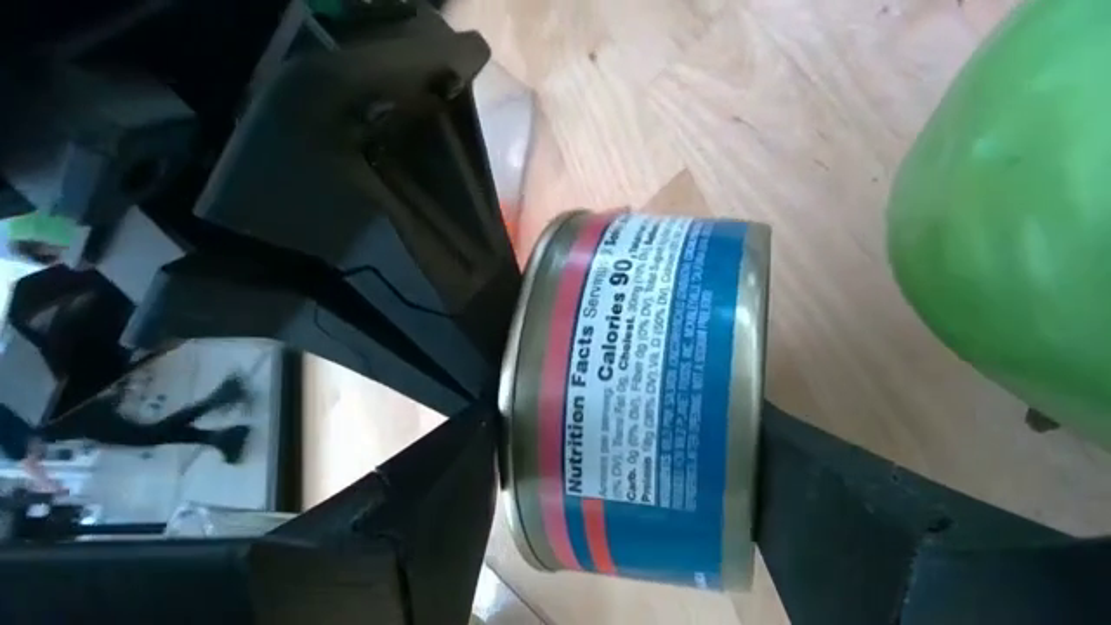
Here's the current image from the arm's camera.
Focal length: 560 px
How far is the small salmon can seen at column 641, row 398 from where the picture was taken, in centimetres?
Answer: 9.0
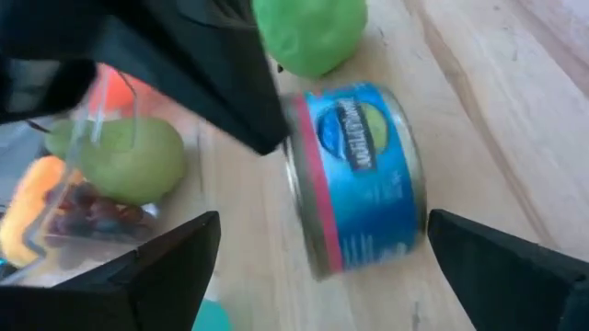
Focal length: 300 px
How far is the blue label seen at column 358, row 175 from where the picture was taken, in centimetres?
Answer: 10.1
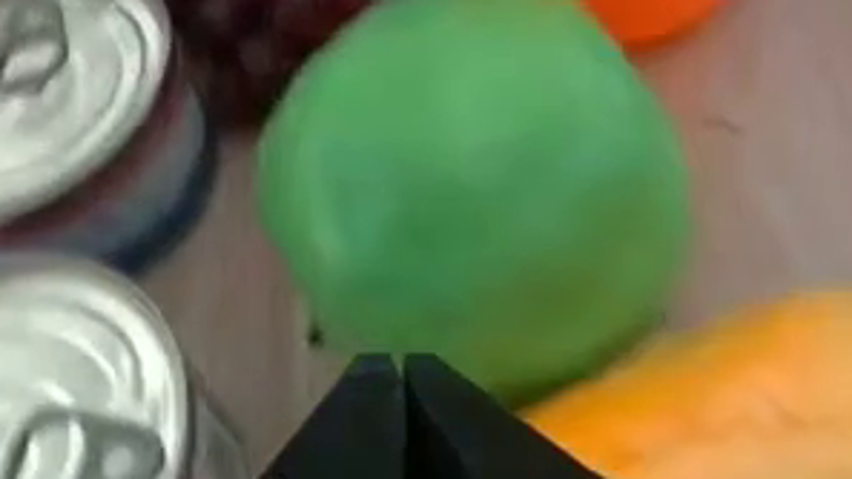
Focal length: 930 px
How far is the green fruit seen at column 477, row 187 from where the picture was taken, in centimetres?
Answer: 14.6
